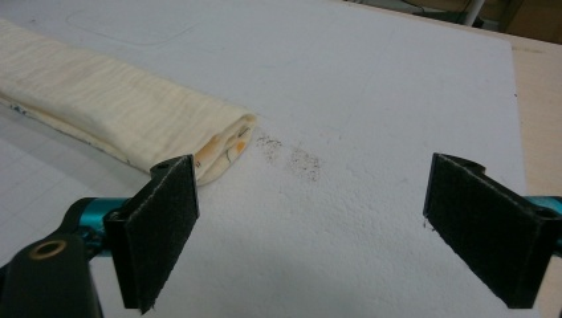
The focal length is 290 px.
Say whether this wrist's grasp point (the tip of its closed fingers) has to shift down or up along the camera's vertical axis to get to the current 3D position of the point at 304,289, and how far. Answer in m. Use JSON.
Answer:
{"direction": "down", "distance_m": 0.054}

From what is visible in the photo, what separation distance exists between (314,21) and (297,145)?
212 mm

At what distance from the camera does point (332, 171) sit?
0.184 meters

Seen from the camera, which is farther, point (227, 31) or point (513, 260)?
point (227, 31)

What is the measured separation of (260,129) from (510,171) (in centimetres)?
17.0

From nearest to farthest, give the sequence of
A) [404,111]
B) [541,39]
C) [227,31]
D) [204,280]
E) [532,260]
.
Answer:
[532,260] < [204,280] < [404,111] < [227,31] < [541,39]

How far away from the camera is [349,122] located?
0.711 feet

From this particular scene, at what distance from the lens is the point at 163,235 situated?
7.6cm

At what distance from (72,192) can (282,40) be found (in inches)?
9.32

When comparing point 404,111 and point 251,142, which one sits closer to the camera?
point 251,142

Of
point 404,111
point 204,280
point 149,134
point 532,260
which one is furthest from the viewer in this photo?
point 404,111

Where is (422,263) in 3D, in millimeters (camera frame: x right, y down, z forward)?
(71, 53, 144)

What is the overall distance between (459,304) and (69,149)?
0.791 ft

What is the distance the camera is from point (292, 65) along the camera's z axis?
271 millimetres

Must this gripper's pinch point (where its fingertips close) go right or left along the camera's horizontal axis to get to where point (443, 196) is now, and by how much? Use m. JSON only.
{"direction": "right", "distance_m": 0.043}

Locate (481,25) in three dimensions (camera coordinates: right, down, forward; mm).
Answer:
(1378, -910, 1958)

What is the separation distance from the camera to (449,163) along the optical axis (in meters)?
0.088

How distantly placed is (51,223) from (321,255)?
0.473 ft

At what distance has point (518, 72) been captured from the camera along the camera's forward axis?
0.908ft

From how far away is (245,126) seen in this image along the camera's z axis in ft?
0.634

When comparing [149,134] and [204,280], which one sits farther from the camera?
[149,134]

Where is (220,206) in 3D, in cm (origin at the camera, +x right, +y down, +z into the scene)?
(-3.4, 2.7, 16.4)

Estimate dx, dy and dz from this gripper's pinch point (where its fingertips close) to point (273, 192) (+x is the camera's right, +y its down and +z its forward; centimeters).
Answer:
(-1.3, 1.4, 5.9)

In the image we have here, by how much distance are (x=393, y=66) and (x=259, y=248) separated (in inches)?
8.68

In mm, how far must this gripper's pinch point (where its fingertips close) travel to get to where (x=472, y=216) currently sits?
56

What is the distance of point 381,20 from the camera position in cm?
35.1

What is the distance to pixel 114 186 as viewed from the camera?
17.1 cm
